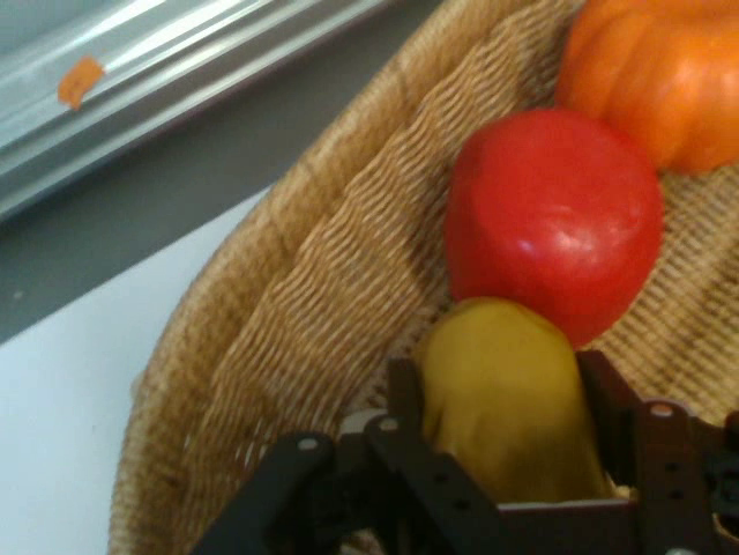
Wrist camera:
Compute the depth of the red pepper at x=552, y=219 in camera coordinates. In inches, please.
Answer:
8.0 inches
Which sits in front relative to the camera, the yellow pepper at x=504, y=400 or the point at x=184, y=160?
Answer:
The yellow pepper at x=504, y=400
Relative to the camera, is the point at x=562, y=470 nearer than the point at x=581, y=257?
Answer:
Yep
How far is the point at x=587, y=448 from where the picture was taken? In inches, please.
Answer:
6.2 inches
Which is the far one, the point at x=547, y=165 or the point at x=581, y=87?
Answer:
The point at x=581, y=87
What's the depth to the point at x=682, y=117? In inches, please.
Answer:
9.1 inches
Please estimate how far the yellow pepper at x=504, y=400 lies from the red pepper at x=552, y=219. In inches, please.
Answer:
2.5 inches
